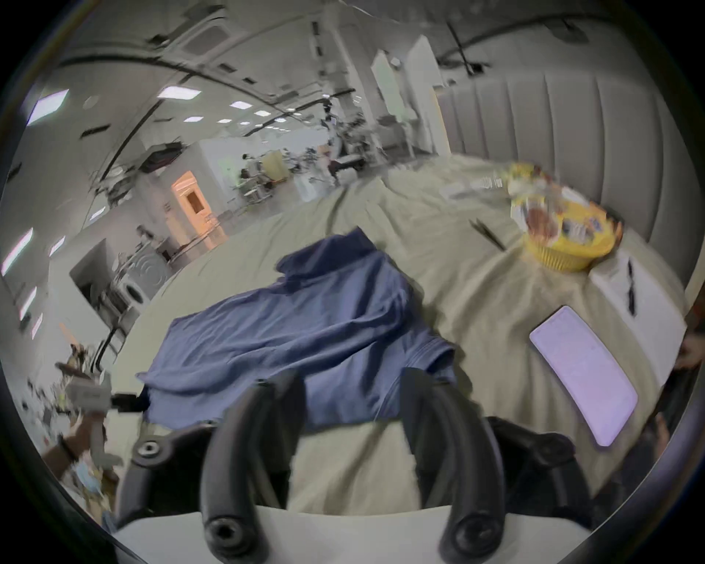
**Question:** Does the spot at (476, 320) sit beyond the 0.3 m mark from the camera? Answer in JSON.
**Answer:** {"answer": false}

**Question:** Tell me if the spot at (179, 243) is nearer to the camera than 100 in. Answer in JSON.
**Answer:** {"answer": false}

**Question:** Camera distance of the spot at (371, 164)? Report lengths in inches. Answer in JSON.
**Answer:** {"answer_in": 136.4}

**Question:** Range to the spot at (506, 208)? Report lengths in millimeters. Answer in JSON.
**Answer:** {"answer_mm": 330}

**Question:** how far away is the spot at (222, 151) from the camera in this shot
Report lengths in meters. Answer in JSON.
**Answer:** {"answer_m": 5.264}

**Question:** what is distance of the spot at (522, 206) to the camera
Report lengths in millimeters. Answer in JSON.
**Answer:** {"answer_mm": 235}

